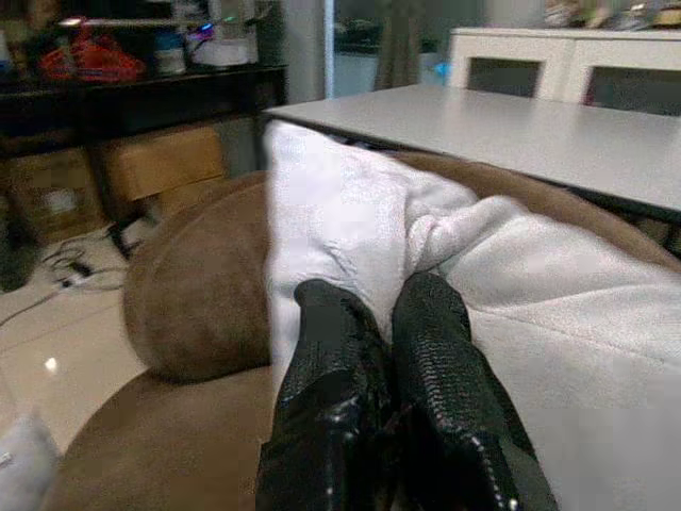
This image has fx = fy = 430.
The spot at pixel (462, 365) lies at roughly 2.5in from the camera.
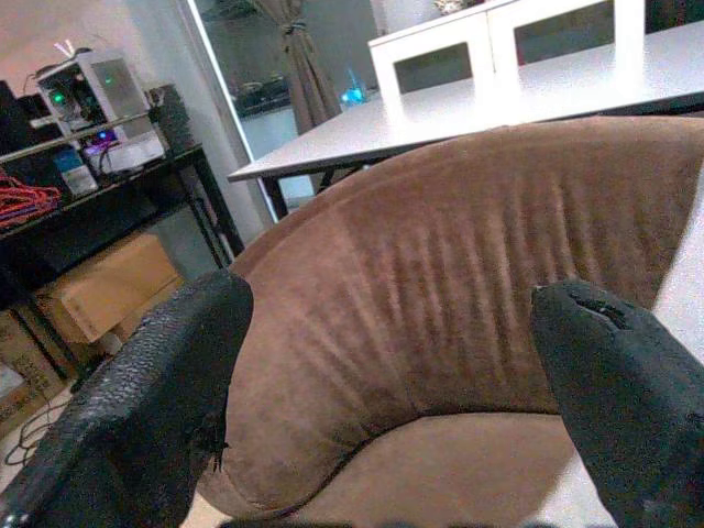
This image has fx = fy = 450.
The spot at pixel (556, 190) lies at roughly 21.7in from the camera.
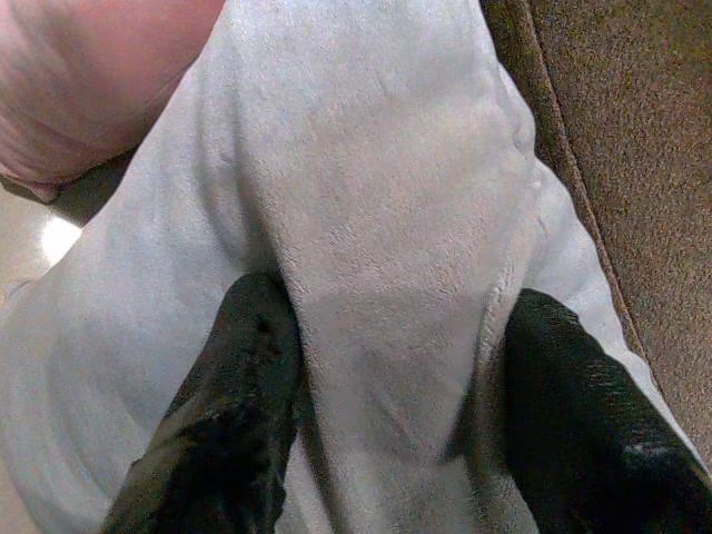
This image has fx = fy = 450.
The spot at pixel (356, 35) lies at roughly 3.3in from the camera.
